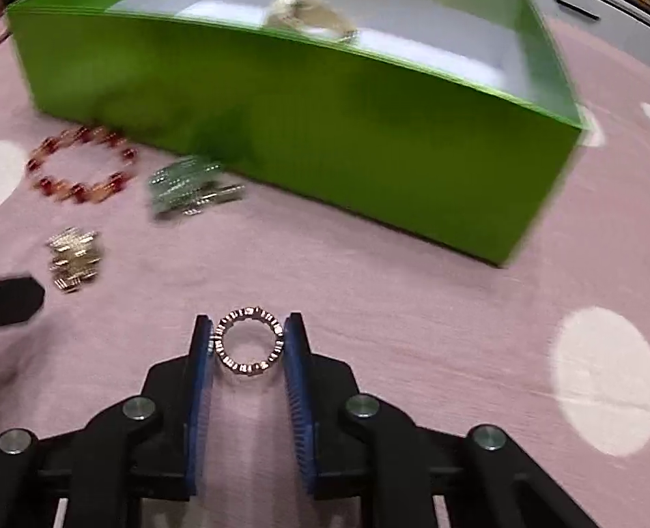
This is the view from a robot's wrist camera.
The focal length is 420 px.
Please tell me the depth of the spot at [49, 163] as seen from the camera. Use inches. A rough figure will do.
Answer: 7 in or so.
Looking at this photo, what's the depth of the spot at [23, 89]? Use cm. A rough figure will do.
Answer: Depth: 22 cm.
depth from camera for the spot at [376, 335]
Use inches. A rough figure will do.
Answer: 6 in.
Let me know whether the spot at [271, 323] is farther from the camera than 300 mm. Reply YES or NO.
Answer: NO
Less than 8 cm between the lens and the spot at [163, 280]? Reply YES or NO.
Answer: NO
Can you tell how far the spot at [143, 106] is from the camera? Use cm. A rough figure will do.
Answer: 17 cm from the camera.
